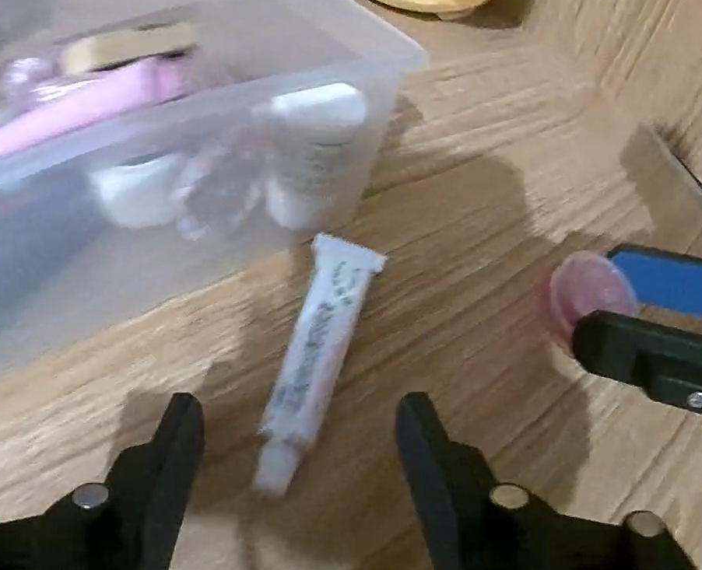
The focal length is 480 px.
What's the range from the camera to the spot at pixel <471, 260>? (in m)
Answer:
The camera sees the spot at pixel <471, 260> at a depth of 0.180 meters.
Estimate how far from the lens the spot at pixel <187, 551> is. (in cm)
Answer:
Looking through the camera, the spot at pixel <187, 551> is about 10.6 centimeters away.
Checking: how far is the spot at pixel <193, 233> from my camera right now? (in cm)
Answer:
Along the camera's viewing axis, the spot at pixel <193, 233> is 12.8 centimeters out.
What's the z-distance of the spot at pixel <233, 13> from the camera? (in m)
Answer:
The estimated depth of the spot at pixel <233, 13> from the camera is 0.181 meters.
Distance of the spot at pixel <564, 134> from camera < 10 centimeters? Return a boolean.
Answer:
False
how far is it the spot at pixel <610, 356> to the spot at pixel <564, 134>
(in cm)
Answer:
The 3D distance between the spot at pixel <610, 356> and the spot at pixel <564, 134> comes to 19.2 centimeters.
